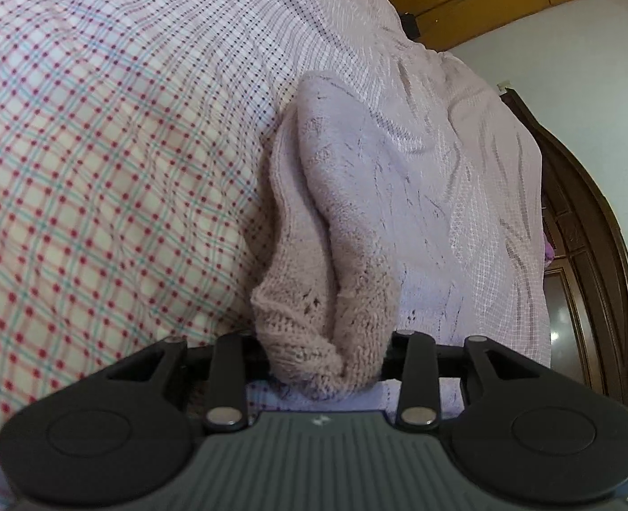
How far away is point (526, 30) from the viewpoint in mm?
1964

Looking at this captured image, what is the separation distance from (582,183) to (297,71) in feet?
5.766

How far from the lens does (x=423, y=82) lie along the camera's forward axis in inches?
34.33

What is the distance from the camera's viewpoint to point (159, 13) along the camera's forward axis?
0.412ft

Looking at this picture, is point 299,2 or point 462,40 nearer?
point 299,2

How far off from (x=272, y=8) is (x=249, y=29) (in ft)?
0.254

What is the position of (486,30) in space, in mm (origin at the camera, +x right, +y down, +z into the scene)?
(1576, -2062, 2246)

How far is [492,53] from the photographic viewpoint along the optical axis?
7.007 feet

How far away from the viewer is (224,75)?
159 millimetres

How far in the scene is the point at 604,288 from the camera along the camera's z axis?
1080mm

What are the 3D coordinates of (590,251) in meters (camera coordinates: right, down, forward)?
(1.292, -0.008, 1.170)

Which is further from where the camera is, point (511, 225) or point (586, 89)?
point (586, 89)

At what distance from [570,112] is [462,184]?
1.782m

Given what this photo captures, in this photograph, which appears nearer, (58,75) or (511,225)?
(58,75)

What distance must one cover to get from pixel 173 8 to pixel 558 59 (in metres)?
2.818

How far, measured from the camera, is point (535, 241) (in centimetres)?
101.4

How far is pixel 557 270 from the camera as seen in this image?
1246 millimetres

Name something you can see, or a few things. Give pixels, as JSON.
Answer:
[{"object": "mauve knitted garment", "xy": [330, 232]}, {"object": "checked bedsheet", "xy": [93, 165]}]
